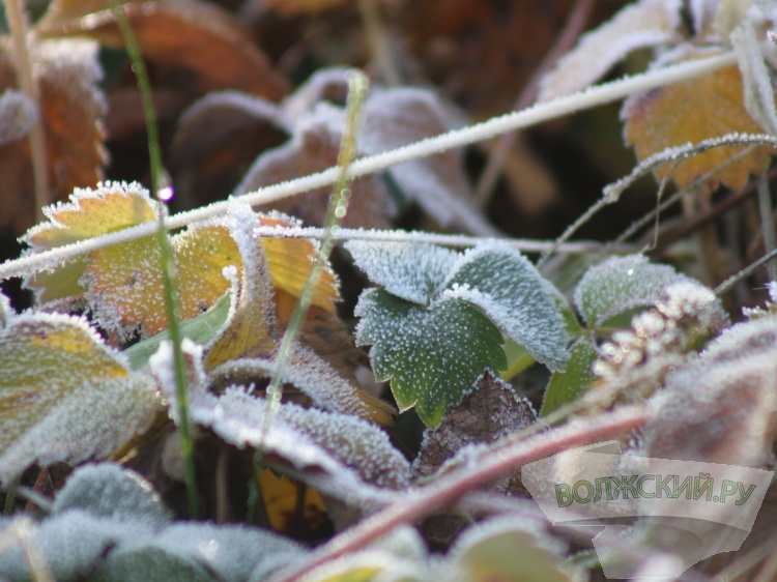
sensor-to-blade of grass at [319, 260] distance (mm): 208
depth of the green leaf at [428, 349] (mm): 227
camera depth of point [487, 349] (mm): 228
